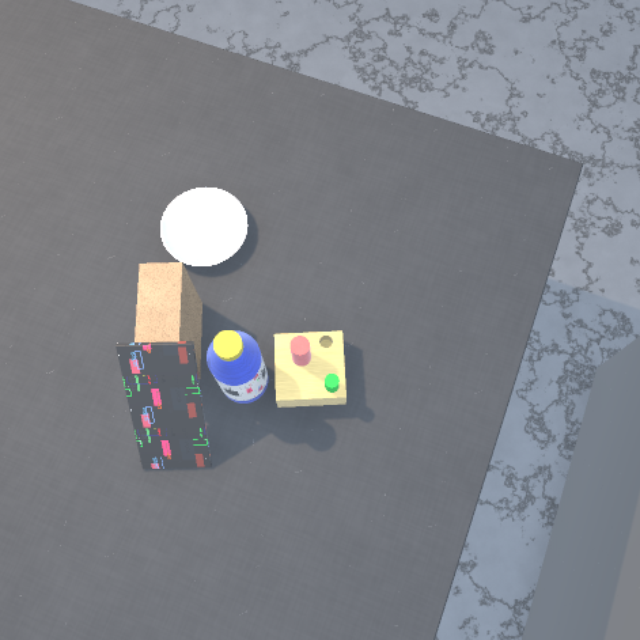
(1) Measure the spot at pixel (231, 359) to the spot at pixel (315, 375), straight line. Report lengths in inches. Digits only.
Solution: 5.4
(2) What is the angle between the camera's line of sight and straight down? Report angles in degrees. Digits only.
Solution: 19
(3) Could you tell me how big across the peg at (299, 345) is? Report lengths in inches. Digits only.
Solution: 0.9
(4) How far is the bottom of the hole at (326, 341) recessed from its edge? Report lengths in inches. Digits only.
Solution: 0.6
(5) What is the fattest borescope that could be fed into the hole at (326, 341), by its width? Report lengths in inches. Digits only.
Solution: 0.6
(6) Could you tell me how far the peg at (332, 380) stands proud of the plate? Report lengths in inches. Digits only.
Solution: 1.0
